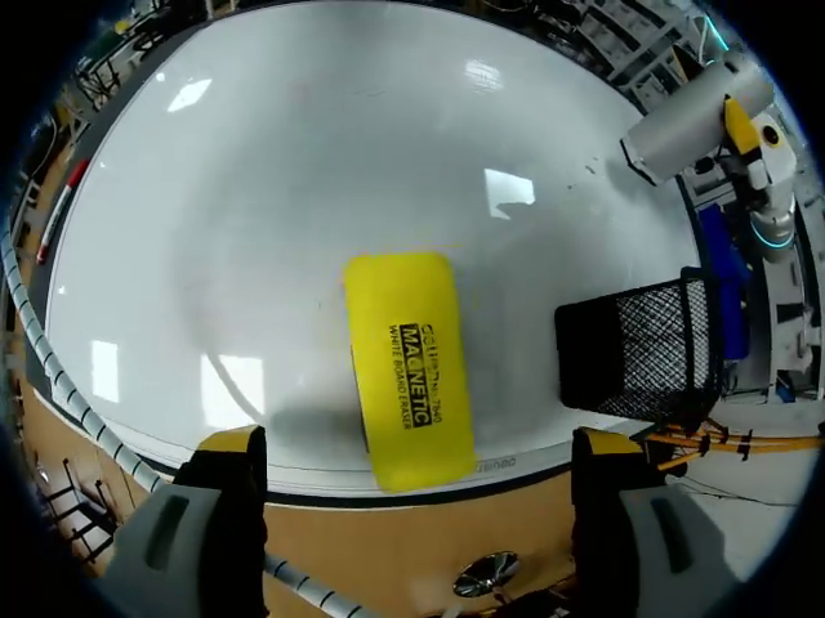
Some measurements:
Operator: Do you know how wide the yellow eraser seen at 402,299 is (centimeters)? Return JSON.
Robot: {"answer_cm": 4.8}
